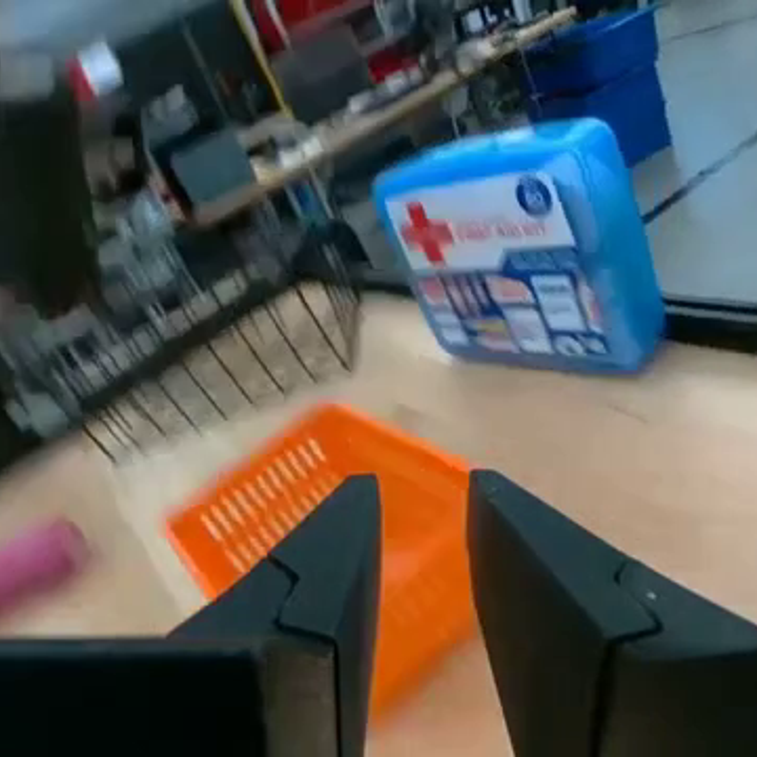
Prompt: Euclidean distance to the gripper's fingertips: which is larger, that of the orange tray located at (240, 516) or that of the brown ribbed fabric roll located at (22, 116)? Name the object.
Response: The orange tray

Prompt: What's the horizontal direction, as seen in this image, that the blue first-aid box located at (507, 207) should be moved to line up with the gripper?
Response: Left

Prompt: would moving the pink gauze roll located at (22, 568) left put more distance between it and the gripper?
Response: Yep

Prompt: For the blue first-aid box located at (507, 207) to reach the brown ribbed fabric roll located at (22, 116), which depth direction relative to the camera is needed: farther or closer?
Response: Closer

